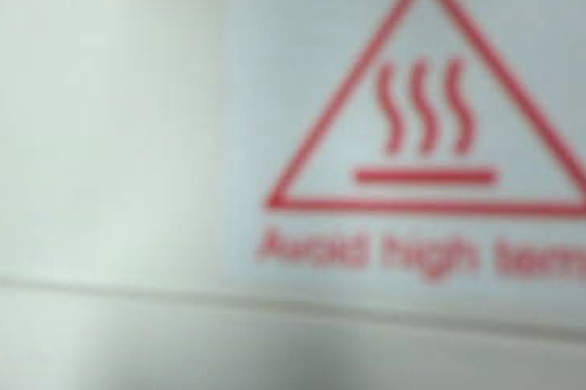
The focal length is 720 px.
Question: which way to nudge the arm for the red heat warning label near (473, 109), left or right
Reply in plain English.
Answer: To bring the tool in line with the red heat warning label near (473, 109), nudge it right.

